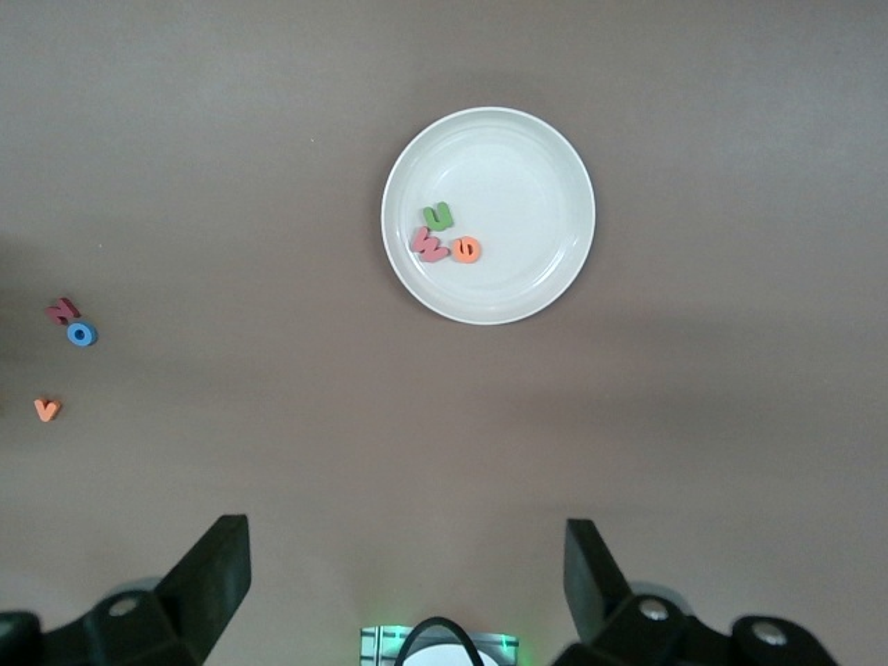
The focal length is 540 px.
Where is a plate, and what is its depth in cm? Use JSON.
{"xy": [509, 176], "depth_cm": 50.5}
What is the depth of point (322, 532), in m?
0.628
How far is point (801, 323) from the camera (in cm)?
54.6
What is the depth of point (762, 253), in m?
0.526
